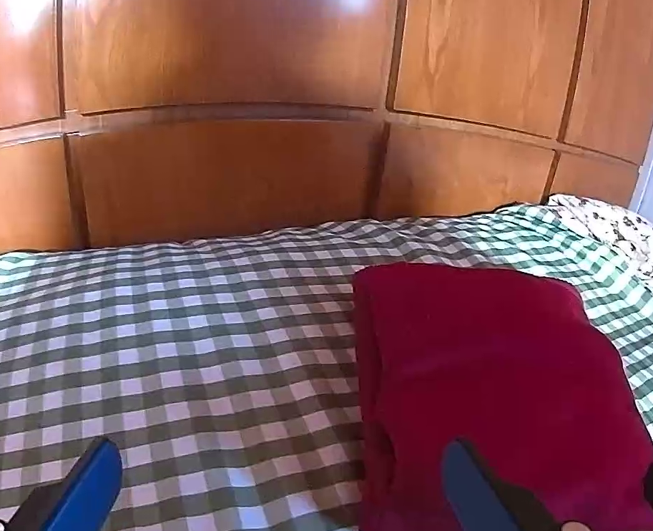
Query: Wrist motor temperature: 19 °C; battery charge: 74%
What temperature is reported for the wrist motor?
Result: 19 °C
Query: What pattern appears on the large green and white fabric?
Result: A checked (gingham) pattern
Query: How much extra depth does the surface at (x=393, y=207) have over the surface at (x=436, y=308)? Give it in millimeters. Roughly is fine.
Result: 323 millimetres
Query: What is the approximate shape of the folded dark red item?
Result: Roughly rectangular
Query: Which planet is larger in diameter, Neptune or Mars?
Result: Neptune
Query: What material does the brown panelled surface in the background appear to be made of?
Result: Wood
